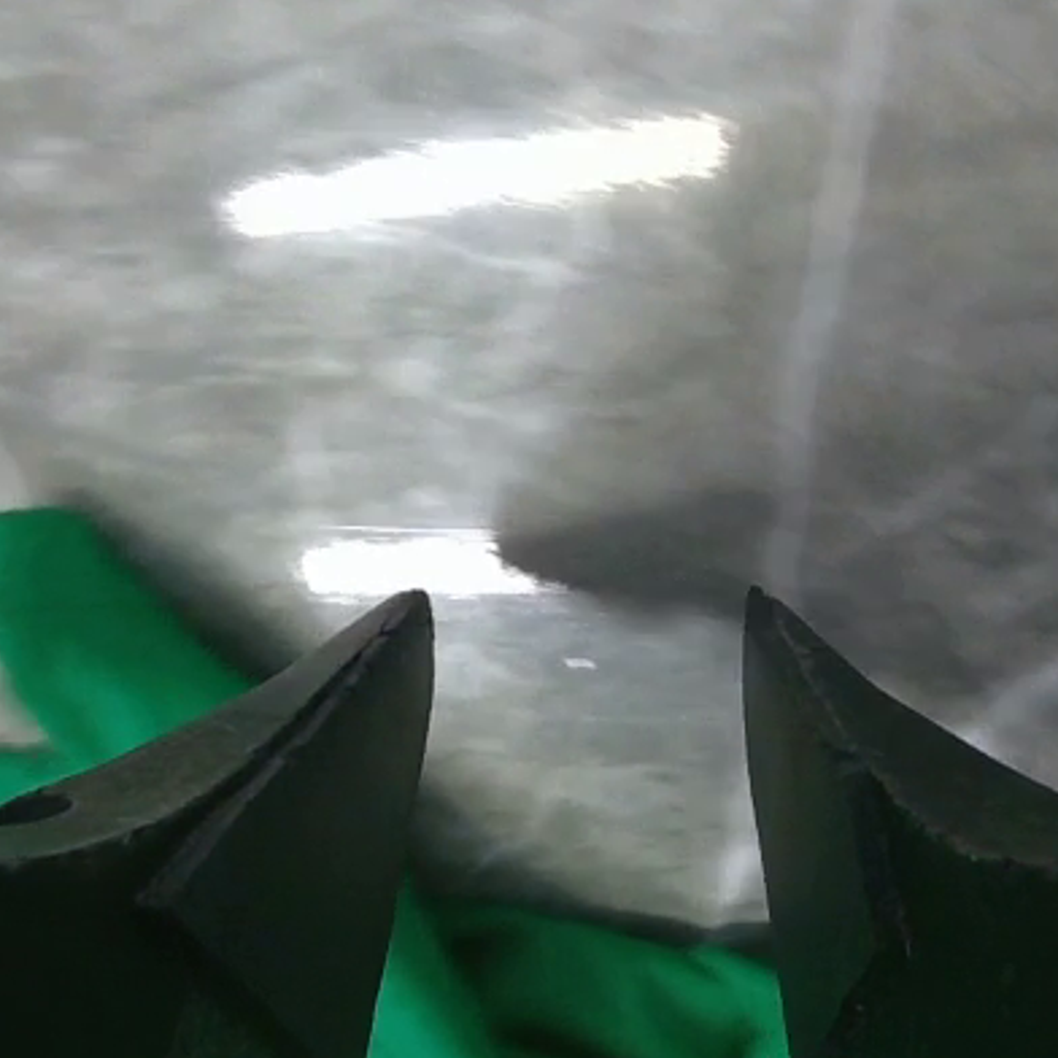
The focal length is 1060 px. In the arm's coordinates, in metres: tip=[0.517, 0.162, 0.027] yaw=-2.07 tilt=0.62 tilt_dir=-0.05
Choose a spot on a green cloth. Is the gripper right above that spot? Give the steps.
Green cloth: at (524, 1021)
Going straight down, the gripper lands at: (603, 594)
Gap right in the image ≈ -0.008 m
Gap up in the image ≈ -0.067 m
Image right, in the arm's axes = (cos(yaw), sin(yaw)) = (cos(-2.07), sin(-2.07)) = (-0.479, -0.878)
Image up, in the arm's axes = (-sin(yaw), cos(yaw)) = (0.878, -0.479)
Move = gap right * image right + gap up * image up = -0.008 * (-0.479, -0.878) + (-0.067) * (0.878, -0.479) = (-0.055, 0.039) m
Target = tip + move = (0.517, 0.162) + (-0.055, 0.039) = (0.462, 0.201) m
Length of the move = sqrt((-0.055)^2 + 0.039^2) = 0.067 m
Lined up (within 0.02 m)? 0.067 >= 0.02, so no
